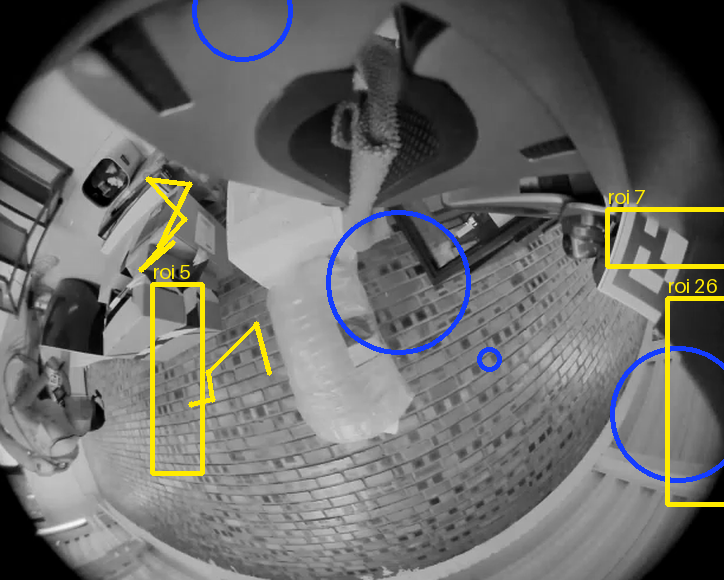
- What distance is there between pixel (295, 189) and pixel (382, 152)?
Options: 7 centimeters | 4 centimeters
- 4 centimeters
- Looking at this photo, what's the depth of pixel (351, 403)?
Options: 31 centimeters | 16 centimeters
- 31 centimeters
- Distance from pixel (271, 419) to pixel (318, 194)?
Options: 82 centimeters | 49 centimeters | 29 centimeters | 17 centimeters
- 82 centimeters
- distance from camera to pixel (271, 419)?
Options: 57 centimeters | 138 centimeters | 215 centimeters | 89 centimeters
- 57 centimeters
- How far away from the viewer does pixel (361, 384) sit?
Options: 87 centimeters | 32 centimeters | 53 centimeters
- 32 centimeters
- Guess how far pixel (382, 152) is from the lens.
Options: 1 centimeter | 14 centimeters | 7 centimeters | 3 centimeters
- 7 centimeters
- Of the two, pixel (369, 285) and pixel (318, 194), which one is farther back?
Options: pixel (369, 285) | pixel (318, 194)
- pixel (369, 285)
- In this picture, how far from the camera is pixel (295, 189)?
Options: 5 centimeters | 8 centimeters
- 8 centimeters
